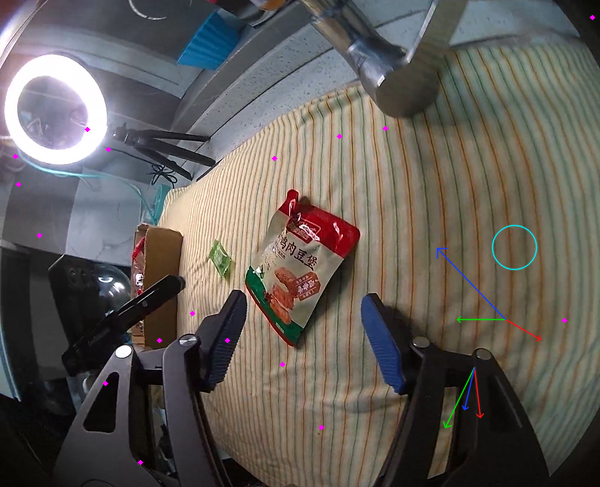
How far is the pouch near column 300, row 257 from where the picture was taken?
15.1 cm
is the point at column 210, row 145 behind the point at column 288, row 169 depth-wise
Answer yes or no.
yes
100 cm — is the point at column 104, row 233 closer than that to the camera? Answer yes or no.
yes
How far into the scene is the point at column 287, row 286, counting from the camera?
15.6 cm
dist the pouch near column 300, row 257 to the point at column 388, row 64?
13.0 cm
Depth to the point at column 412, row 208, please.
11.7 cm
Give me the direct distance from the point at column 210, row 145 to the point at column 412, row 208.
43.8 cm
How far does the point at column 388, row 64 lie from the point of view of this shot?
9.2 cm
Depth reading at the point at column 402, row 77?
9.1 cm
